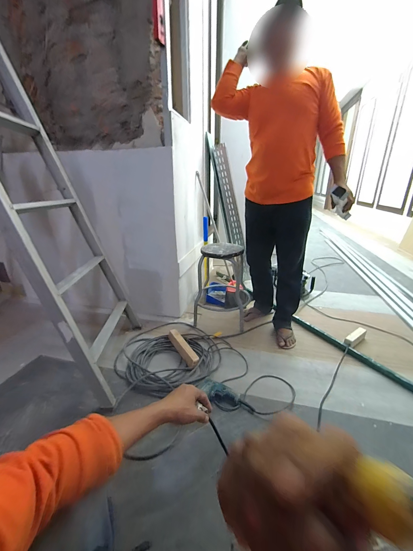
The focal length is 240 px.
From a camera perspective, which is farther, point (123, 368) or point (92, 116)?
point (92, 116)

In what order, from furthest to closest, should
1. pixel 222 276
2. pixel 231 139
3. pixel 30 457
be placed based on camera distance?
1. pixel 231 139
2. pixel 222 276
3. pixel 30 457

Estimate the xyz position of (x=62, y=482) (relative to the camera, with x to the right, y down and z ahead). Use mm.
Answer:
(-193, 277, 317)

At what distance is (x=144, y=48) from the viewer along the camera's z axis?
4.073 feet

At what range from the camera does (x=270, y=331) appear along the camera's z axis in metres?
1.409

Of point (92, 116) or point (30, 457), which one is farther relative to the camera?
point (92, 116)

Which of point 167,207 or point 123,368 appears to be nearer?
point 123,368

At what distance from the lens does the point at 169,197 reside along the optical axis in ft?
4.424

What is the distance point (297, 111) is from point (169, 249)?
0.923 m

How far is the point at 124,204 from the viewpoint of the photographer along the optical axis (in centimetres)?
141.9

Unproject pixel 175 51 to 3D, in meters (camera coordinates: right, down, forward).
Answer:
(-0.174, -1.257, 1.332)

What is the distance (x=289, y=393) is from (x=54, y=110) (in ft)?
6.739

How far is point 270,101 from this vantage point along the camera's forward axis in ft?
3.422

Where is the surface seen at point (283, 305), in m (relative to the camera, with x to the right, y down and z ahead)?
(0.454, 0.175, 1.405)

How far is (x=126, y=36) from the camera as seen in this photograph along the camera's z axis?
1255mm

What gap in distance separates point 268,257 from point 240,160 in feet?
5.317

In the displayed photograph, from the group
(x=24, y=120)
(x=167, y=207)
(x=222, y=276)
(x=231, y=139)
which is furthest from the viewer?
(x=231, y=139)

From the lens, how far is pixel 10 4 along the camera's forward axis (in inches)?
49.55

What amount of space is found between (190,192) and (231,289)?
0.726 m

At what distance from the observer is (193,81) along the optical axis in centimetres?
146.0

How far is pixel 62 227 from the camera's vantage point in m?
1.527

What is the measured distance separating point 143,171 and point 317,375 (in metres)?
1.384

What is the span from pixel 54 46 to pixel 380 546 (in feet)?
8.009
